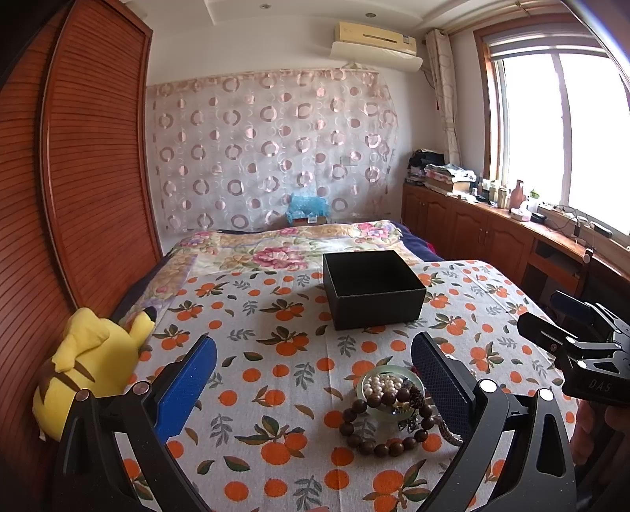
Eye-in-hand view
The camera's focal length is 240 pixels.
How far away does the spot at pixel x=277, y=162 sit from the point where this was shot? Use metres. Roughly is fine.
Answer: Approx. 2.0 meters
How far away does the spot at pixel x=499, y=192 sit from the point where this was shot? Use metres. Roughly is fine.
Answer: Approx. 1.3 meters
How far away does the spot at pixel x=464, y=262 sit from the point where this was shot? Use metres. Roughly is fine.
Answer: Approx. 0.5 meters
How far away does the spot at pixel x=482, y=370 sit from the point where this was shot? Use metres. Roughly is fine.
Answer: Approx. 0.2 meters
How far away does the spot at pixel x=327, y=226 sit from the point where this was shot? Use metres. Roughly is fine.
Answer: Approx. 1.5 meters
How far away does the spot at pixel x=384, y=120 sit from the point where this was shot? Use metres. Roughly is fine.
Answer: Approx. 1.9 meters
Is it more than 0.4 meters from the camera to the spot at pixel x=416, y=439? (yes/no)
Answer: No
